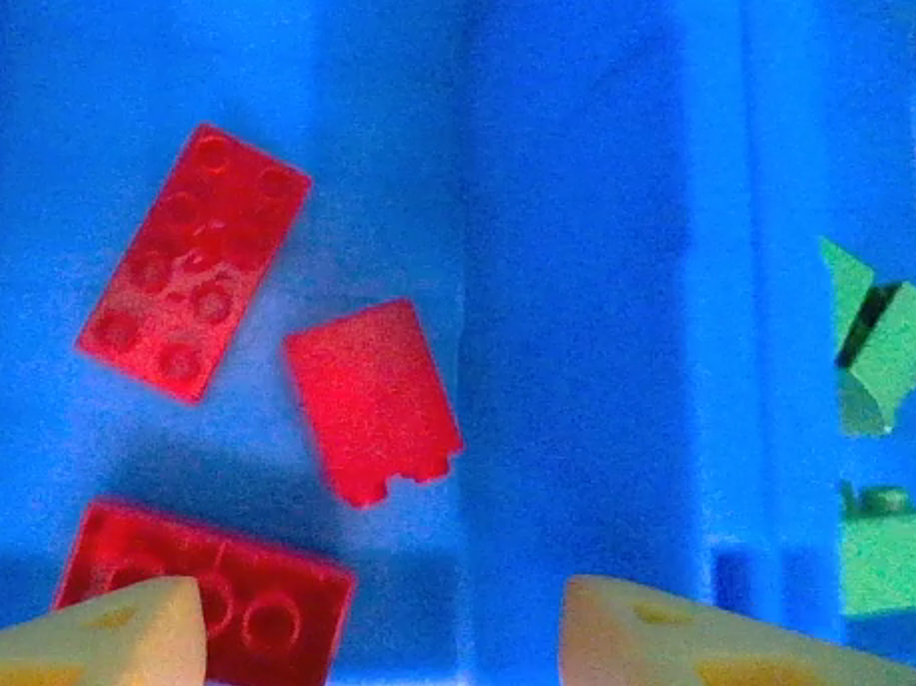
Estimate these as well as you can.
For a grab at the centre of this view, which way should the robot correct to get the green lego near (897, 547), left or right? Right.
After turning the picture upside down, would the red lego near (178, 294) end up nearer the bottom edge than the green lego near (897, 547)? Yes.
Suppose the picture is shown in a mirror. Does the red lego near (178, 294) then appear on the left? No.
